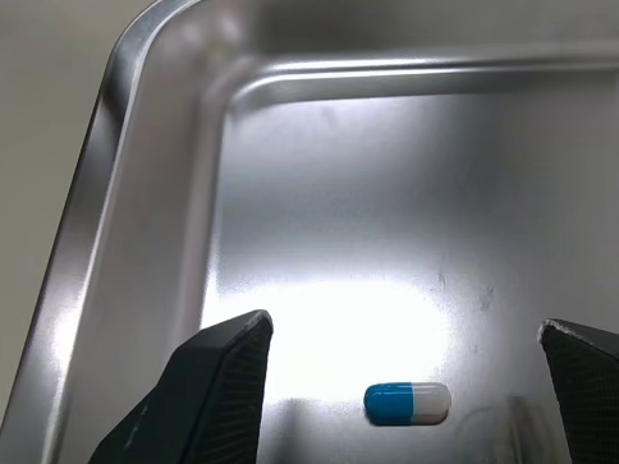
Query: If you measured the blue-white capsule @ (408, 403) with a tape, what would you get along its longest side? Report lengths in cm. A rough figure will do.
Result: 2 centimeters
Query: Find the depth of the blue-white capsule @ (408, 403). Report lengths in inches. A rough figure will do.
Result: 5 inches
